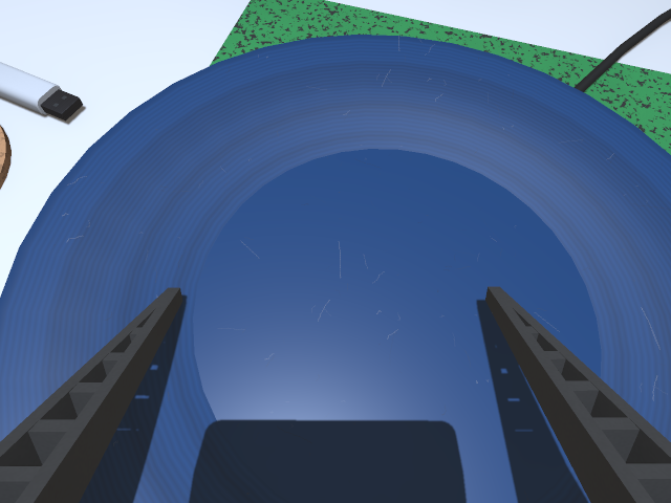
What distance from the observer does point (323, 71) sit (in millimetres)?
199

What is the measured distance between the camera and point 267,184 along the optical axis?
0.183 meters

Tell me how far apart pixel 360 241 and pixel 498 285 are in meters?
0.055

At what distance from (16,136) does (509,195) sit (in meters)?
0.220

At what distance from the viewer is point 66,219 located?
0.151 m

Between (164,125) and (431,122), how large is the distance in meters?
0.116

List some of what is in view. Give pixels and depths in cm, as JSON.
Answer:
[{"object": "plug", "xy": [36, 93], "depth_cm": 19.6}, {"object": "plate", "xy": [348, 276], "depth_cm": 16.4}]

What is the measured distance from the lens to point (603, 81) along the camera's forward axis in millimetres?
233

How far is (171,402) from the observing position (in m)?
0.136

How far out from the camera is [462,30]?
9.75 inches

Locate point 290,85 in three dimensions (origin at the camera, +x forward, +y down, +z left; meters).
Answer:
(0.196, -0.075, 0.020)

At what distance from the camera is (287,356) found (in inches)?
5.84

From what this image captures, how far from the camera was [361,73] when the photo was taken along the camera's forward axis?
20.1 cm

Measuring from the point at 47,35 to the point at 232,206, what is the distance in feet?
0.513

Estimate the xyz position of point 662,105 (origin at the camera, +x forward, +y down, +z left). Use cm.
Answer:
(22.6, -7.6, -17.0)

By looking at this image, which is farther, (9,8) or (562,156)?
(9,8)

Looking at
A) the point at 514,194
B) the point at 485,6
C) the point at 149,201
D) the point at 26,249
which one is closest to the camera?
the point at 26,249

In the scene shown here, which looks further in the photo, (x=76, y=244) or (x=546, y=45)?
(x=546, y=45)
